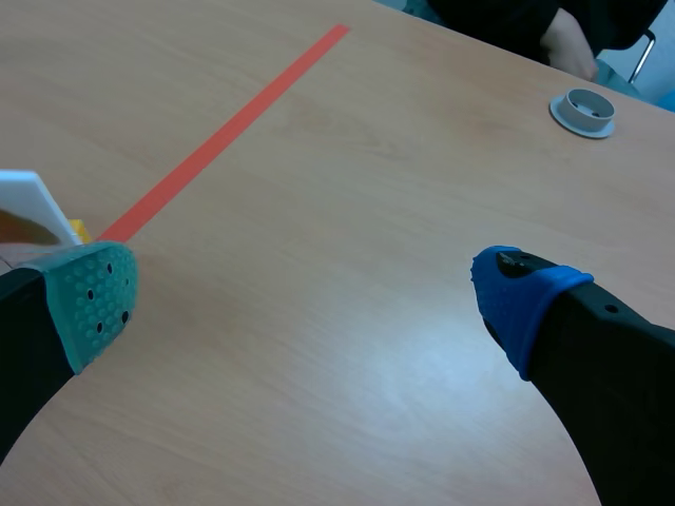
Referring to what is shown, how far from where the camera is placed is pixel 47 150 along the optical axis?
1.162 feet

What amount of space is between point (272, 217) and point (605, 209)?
33.2cm

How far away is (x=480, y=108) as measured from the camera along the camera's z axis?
1.580ft

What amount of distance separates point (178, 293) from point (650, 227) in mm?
445

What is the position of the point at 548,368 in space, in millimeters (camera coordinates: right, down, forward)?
(43, 25, 86)

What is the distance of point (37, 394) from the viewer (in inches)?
3.31

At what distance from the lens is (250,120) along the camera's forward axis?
41.2cm

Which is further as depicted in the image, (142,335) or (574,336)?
(142,335)

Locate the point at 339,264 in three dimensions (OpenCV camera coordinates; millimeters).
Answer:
(-4, 11, 331)

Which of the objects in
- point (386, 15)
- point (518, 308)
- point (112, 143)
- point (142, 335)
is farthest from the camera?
point (386, 15)

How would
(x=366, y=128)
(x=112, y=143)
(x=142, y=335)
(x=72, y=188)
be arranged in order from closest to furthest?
(x=142, y=335) < (x=72, y=188) < (x=112, y=143) < (x=366, y=128)

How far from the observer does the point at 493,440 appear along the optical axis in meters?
0.270

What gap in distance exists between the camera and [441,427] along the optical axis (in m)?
0.271

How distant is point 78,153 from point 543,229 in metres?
0.426

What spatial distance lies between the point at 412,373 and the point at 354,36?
439 millimetres

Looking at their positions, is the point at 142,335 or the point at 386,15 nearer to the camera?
the point at 142,335

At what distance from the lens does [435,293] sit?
32.8 cm

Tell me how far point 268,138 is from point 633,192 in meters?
0.387

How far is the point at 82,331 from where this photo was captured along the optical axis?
0.093m

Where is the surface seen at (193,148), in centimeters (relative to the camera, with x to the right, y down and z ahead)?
(-13.9, -9.5, 38.0)

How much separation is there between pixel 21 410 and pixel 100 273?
32 mm

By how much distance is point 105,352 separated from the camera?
0.876 feet

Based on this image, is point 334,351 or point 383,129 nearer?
point 334,351
